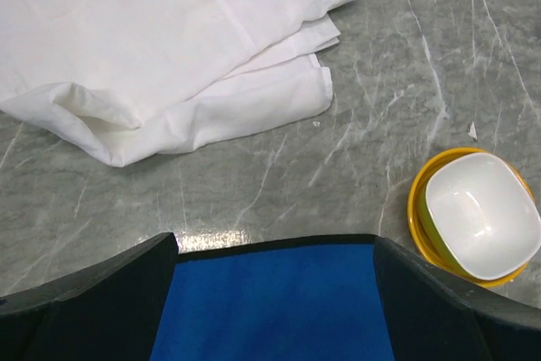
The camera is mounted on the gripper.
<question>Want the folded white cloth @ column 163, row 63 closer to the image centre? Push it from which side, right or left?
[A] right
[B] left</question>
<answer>B</answer>
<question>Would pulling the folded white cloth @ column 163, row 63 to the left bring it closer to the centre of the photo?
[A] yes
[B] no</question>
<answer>B</answer>
